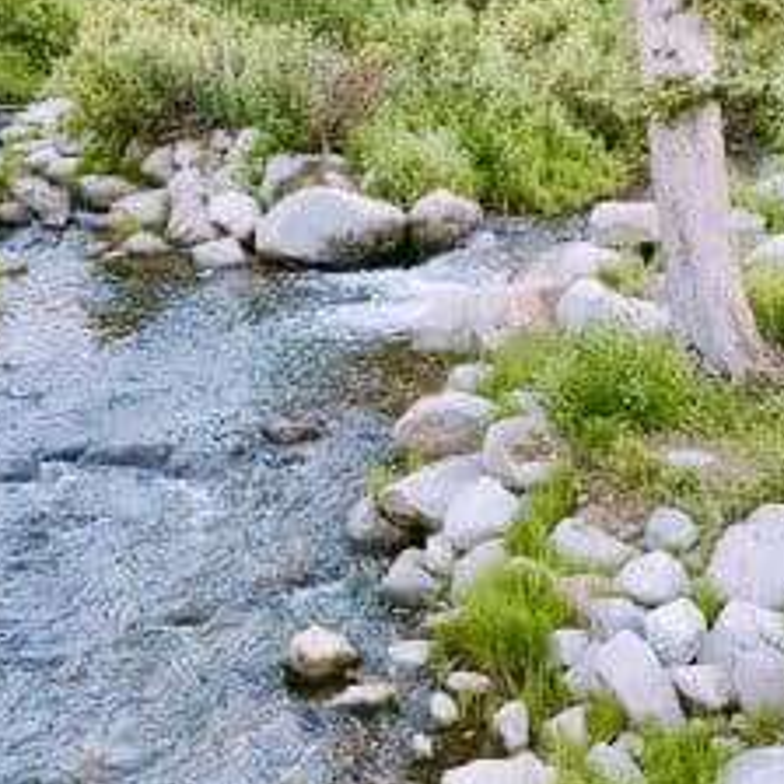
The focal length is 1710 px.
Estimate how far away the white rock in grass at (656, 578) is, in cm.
752.0
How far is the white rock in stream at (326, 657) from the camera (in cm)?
771.1
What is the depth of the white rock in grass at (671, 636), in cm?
714.3
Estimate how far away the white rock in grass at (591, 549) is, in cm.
792.2
